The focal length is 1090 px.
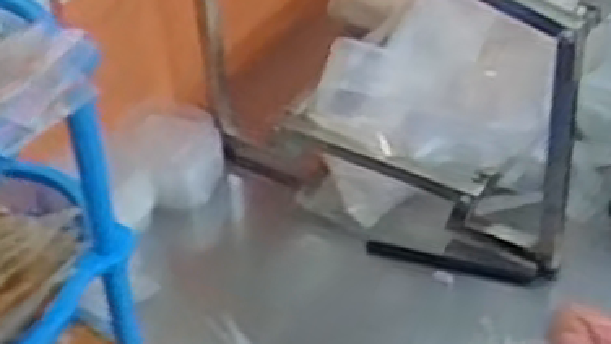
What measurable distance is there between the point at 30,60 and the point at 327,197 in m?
0.501

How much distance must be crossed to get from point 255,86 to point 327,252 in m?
0.264

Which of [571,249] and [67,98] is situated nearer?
[67,98]

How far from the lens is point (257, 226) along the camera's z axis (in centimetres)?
100.8

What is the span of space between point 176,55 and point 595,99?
0.370 meters

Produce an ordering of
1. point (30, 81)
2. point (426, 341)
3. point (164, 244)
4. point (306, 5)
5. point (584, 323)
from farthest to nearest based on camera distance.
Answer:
1. point (306, 5)
2. point (164, 244)
3. point (426, 341)
4. point (30, 81)
5. point (584, 323)

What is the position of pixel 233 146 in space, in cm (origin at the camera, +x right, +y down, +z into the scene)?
(-7.0, -2.4, 105.1)

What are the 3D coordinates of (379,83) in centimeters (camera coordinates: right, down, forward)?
(6.8, -8.2, 100.9)

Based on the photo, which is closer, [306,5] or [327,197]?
[327,197]

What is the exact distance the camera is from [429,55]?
1.028m

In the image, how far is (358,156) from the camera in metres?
0.942

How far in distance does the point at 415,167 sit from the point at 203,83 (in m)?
0.228

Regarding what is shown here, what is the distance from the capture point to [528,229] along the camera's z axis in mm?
900

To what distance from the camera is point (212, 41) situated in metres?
0.986

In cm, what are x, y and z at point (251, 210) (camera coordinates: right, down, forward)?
(-5.1, 3.5, 101.5)

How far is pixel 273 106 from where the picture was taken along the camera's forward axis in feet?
4.013

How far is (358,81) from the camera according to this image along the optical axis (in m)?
1.003

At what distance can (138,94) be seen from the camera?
39.18 inches

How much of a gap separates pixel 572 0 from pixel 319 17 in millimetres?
326

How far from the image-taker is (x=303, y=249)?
39.75 inches

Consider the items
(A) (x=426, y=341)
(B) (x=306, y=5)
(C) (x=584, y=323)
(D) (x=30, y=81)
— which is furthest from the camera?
(B) (x=306, y=5)

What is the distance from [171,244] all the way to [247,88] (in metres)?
0.297

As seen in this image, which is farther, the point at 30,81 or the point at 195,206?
the point at 195,206
